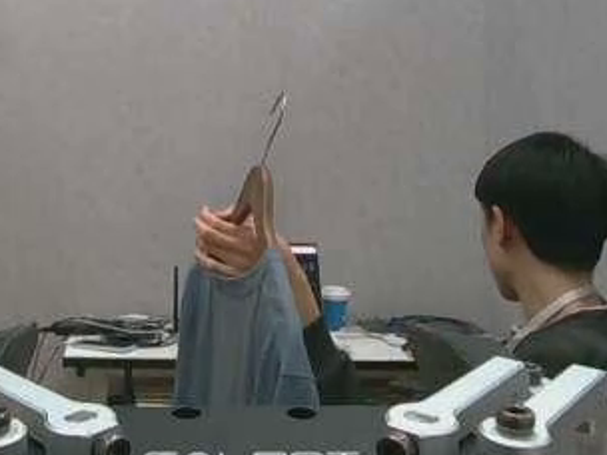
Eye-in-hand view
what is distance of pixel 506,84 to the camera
Around 7.8 feet.
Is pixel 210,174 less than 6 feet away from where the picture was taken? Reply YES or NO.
NO
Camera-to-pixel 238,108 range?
7.6 feet.
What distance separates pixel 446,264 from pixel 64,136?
roughly 4.0 feet
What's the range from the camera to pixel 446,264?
It's about 8.2 feet away.
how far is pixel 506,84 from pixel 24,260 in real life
That's roughly 4.9 feet.
